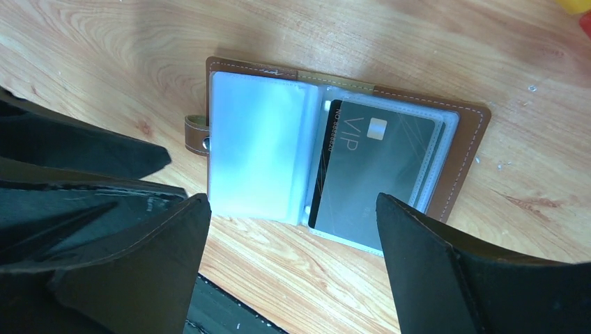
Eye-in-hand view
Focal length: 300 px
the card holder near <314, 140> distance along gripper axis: 1.6in
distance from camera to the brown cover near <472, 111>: 5.8in
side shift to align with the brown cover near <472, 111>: 3.8in right
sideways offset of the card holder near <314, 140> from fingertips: 0.7in right
